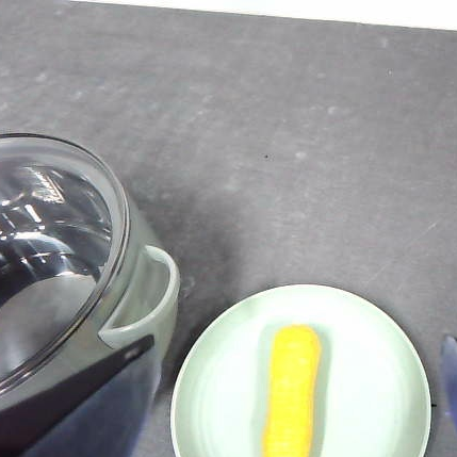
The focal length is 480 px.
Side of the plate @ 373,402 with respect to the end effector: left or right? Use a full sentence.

To bring the tool in line with the plate, nudge it right.

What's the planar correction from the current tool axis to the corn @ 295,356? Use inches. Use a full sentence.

To line the gripper up with the corn @ 295,356 in its own frame, it should move 0.1 inches to the left and 5.5 inches down.

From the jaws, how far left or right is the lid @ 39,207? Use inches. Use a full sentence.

With respect to the gripper tips, the lateral displacement of the lid @ 39,207 is 9.1 inches to the left.

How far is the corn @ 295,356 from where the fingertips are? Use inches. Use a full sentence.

From the end effector fingertips to the corn it is 9.8 inches.

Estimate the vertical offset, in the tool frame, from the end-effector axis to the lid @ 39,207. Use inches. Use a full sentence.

In the gripper's own frame, the vertical correction needed to align with the lid @ 39,207 is 1.7 inches down.

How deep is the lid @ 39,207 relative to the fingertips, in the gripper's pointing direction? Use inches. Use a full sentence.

The axial distance from the jaws to the lid @ 39,207 is 11.8 inches.

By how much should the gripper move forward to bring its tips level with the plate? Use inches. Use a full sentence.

In the pointing direction, the distance still to close between the jaws and the plate is 8.0 inches.

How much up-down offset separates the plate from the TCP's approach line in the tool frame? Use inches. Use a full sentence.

Measured in the wrist cam image, the plate's vertical distance from the end effector's aim line is 7.1 inches down.

